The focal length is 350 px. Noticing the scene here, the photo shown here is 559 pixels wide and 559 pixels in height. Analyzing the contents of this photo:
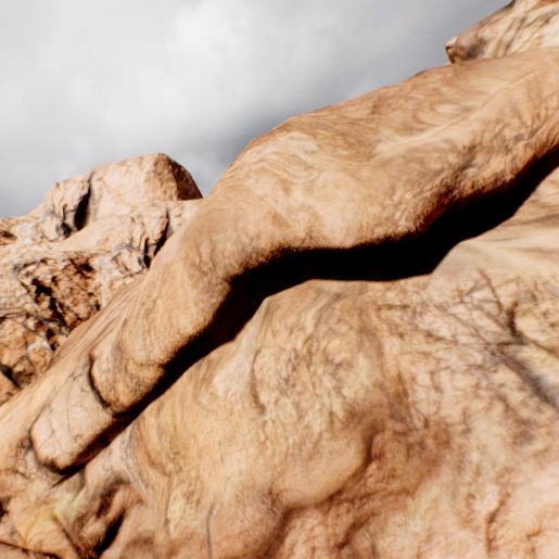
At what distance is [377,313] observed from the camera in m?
6.49

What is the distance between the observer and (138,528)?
7365 millimetres

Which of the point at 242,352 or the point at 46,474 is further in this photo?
the point at 46,474

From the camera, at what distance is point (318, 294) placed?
7.12m

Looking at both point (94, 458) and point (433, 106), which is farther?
point (94, 458)

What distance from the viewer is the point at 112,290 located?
125ft

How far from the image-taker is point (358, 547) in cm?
513

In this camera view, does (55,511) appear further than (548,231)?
Yes

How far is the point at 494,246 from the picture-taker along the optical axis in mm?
6754

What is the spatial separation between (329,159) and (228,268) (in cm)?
285

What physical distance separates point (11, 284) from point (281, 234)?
3682cm

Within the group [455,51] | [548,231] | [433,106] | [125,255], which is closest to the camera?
[548,231]

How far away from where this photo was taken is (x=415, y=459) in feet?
16.7

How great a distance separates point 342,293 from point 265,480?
12.4ft

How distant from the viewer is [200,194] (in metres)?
79.4

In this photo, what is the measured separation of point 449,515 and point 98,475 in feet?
24.7

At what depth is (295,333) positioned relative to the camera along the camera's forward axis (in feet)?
20.8

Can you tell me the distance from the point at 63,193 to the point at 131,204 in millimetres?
16871

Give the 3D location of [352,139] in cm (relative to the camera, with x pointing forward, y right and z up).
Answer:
(717, 142, 275)

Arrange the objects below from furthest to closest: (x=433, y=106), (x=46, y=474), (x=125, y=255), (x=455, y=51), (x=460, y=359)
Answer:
(x=125, y=255) > (x=455, y=51) > (x=46, y=474) > (x=433, y=106) > (x=460, y=359)

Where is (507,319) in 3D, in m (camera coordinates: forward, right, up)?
(5.96, 3.76, -0.69)

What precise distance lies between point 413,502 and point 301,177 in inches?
221

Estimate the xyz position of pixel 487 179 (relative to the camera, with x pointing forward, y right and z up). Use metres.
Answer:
(6.19, 3.49, 1.66)
